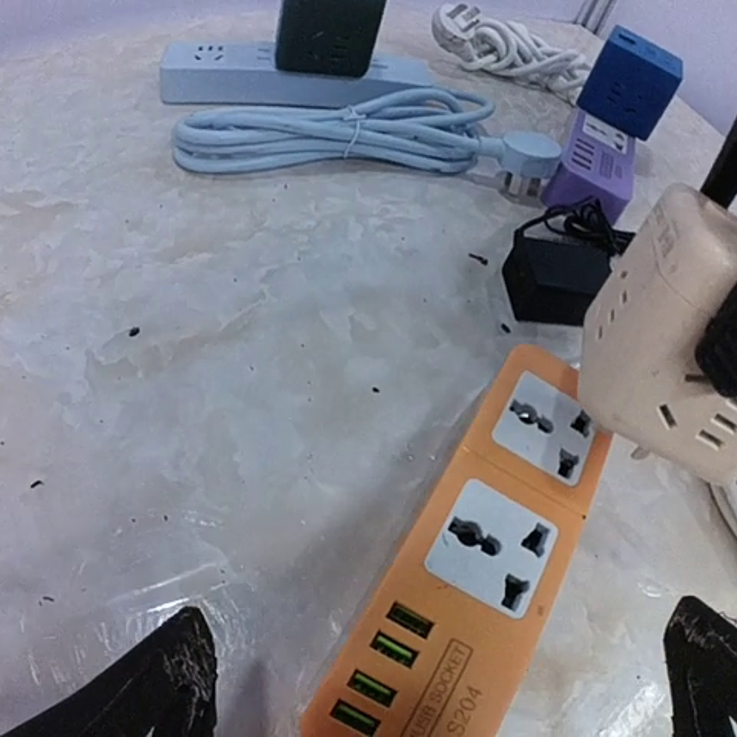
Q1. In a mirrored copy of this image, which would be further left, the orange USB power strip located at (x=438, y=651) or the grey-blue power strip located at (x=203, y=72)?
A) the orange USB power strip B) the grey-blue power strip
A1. A)

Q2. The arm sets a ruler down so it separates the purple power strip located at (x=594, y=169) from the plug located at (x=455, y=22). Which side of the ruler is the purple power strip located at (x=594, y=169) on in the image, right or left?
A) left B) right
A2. B)

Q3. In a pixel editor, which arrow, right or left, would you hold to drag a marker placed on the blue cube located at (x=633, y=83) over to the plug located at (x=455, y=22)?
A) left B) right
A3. A)

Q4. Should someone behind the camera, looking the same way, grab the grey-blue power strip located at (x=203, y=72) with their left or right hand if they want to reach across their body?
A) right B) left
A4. A)

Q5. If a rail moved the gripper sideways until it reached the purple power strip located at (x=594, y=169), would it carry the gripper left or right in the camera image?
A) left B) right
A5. B)

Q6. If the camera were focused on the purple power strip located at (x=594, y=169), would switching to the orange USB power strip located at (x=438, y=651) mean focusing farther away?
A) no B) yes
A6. A)

